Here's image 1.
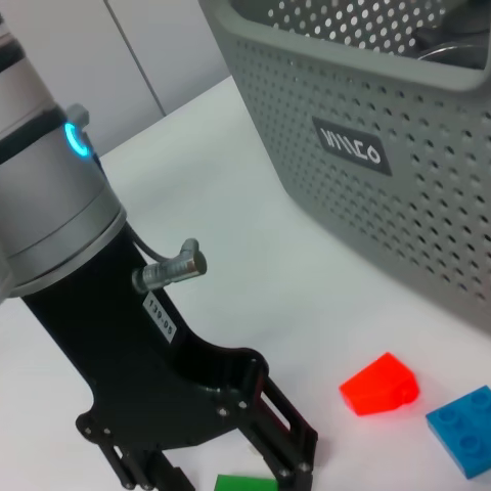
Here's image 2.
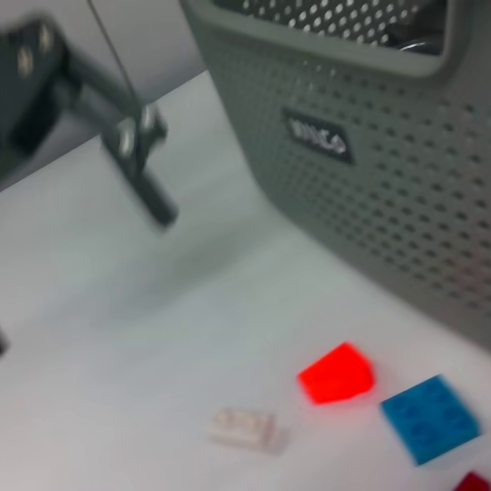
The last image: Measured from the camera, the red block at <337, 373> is 303mm away.
